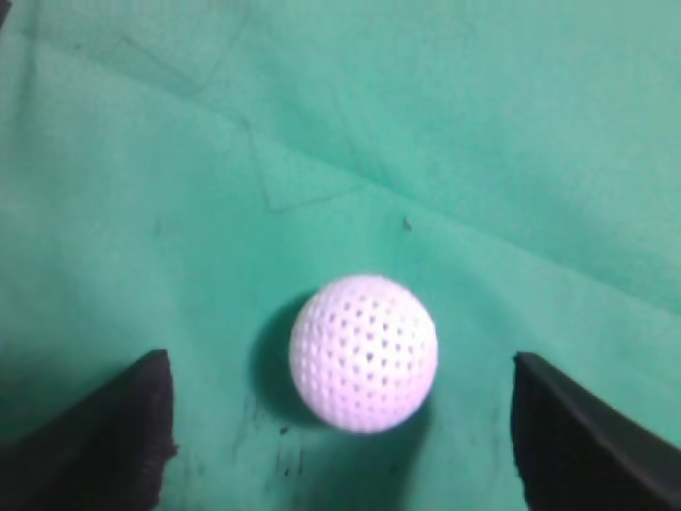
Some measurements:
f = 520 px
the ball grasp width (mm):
42
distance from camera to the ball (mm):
137
